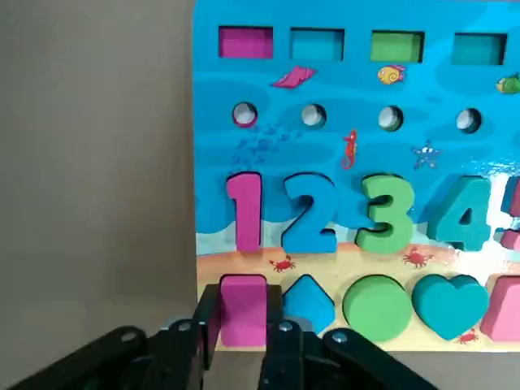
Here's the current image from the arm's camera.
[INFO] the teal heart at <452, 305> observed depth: 6 inches
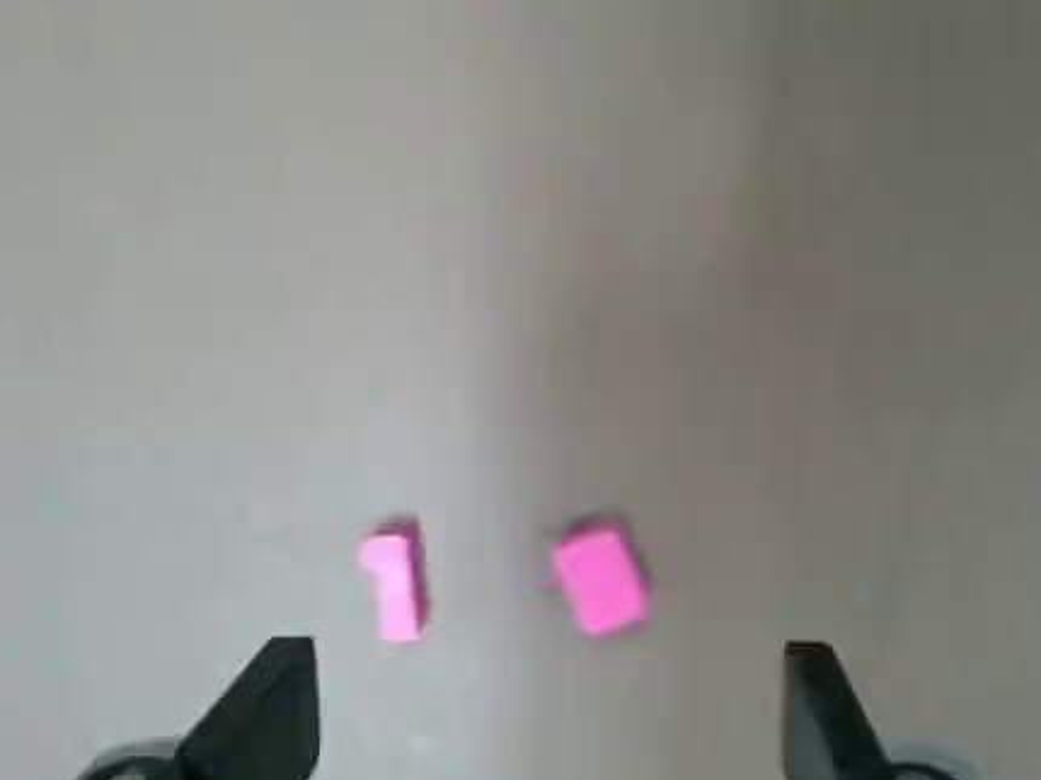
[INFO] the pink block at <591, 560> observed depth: 12 inches
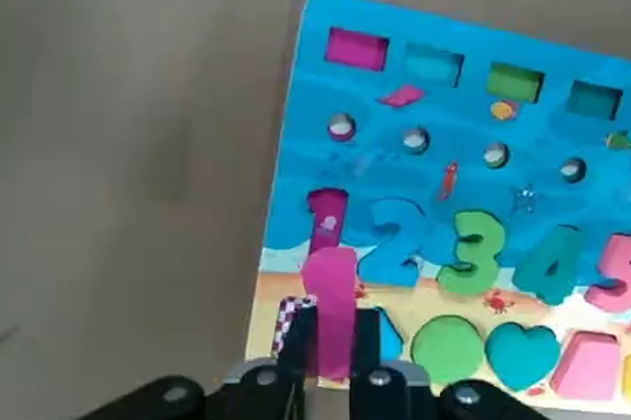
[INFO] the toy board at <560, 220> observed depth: 9 inches
